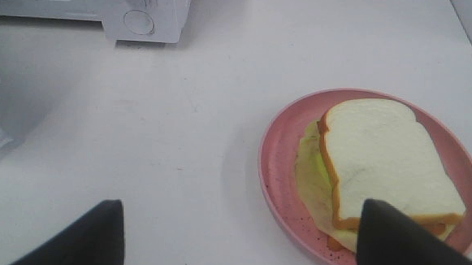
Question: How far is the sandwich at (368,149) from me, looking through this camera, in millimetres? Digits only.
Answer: 371

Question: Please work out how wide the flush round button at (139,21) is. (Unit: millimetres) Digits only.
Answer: 35

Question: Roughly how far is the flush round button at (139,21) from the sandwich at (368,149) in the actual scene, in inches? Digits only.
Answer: 12.1

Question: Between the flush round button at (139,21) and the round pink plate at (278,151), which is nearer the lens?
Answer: round pink plate

